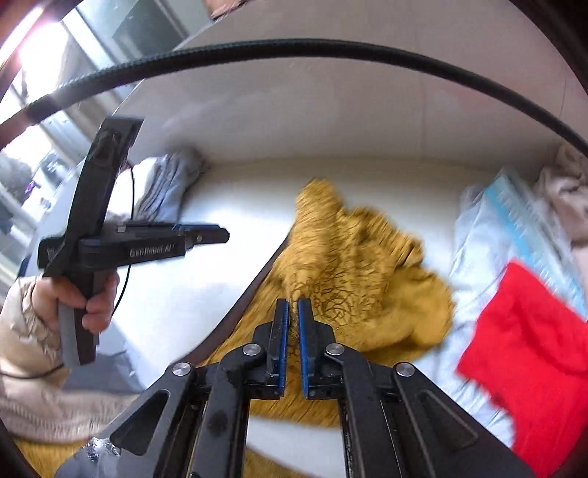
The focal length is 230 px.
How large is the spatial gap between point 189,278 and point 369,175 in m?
0.308

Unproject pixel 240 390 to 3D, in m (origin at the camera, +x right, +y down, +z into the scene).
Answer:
(-0.015, 0.042, 0.056)

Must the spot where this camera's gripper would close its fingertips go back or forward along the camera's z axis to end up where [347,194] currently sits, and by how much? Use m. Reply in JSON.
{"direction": "forward", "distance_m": 0.157}

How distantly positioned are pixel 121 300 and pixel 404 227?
54.6 cm

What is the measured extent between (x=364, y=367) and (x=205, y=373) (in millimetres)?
55

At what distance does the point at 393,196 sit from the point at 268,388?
25.9 centimetres

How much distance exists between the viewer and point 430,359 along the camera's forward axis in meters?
0.159

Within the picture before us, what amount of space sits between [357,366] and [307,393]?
0.064ft

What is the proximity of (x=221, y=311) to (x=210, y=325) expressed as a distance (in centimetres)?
2.6

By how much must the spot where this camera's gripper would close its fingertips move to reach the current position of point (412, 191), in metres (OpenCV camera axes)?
(0.149, -0.105, 0.121)

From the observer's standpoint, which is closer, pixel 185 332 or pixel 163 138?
pixel 185 332

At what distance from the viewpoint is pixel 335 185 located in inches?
11.89

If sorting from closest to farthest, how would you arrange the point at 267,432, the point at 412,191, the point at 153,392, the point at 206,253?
the point at 153,392 < the point at 267,432 < the point at 412,191 < the point at 206,253

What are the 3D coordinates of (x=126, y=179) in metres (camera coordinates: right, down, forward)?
(-0.417, -0.166, 0.438)

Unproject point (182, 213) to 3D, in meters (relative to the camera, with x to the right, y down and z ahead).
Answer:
(-0.228, -0.069, 0.425)

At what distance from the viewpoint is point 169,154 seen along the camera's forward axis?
17.61 inches

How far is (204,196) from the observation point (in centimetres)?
42.0

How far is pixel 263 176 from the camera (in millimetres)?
369

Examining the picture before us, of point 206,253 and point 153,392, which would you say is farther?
point 206,253

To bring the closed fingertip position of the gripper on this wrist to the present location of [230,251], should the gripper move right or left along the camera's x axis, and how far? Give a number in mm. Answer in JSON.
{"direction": "left", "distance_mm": 91}

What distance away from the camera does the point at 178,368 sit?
2.41 inches

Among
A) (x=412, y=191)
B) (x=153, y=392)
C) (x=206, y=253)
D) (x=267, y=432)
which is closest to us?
(x=153, y=392)

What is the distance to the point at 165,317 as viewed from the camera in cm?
30.7

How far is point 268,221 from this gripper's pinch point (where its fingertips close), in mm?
203

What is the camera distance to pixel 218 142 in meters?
0.373

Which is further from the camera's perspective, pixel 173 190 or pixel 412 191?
pixel 173 190

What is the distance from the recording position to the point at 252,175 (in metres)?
0.385
